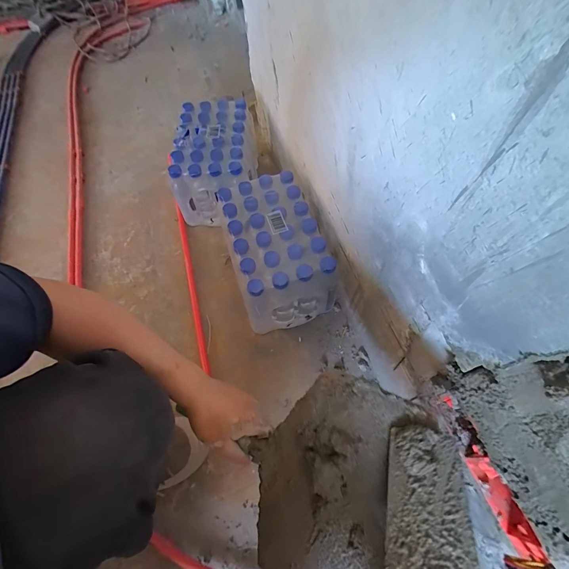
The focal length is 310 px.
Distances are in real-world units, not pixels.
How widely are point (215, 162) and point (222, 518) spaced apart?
745 mm

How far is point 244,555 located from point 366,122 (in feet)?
2.353

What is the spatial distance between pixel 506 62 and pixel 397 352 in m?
0.419

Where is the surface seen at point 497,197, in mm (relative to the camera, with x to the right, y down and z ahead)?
(170, -69, 249)

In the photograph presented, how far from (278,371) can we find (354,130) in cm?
51.3

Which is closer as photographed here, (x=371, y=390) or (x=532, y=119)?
(x=532, y=119)

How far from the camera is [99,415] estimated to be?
252 millimetres

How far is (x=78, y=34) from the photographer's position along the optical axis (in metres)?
1.499

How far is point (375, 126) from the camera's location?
382 millimetres

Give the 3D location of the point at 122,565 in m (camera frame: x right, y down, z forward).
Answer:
(-0.279, 0.485, 0.540)

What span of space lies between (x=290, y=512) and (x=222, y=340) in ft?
1.377

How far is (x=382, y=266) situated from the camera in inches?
19.27

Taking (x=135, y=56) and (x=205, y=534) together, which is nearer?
(x=205, y=534)

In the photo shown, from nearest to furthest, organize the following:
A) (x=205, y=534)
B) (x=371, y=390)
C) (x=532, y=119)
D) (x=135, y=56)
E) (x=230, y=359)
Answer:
(x=532, y=119) → (x=371, y=390) → (x=205, y=534) → (x=230, y=359) → (x=135, y=56)

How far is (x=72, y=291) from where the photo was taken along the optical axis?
377 millimetres

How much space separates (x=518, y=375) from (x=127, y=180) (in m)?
1.132

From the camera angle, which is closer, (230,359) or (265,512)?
(265,512)

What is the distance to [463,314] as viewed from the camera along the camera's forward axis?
1.101ft

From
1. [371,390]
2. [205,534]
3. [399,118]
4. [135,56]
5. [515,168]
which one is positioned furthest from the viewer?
[135,56]

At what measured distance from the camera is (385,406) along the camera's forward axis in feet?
1.173

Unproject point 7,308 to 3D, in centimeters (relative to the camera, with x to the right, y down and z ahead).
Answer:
(-26.2, 2.3, 29.6)

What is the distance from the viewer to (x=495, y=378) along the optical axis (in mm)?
313

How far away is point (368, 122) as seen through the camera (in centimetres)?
39.5
